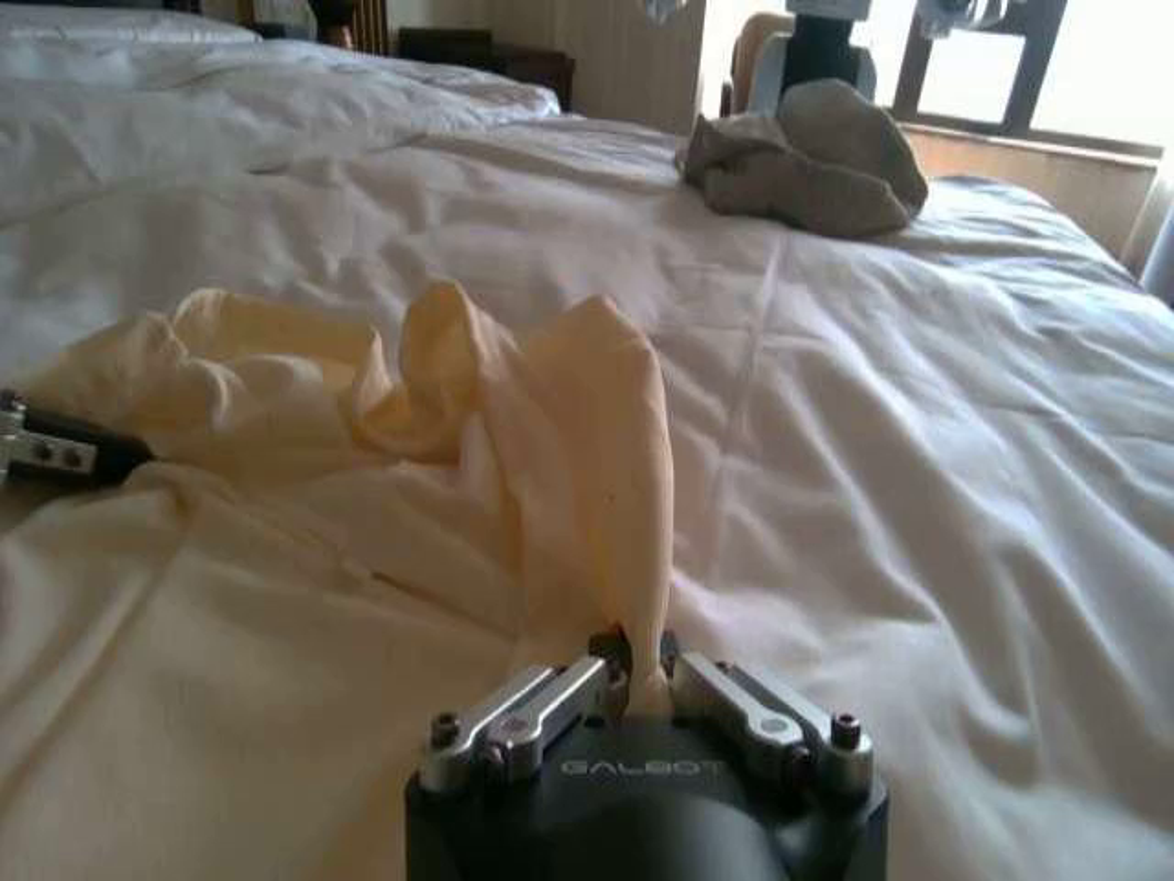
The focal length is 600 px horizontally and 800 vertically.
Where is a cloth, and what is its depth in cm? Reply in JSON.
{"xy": [797, 184], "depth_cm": 76.3}
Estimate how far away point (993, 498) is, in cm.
30.2
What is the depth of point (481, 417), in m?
0.284
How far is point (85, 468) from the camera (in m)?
0.254
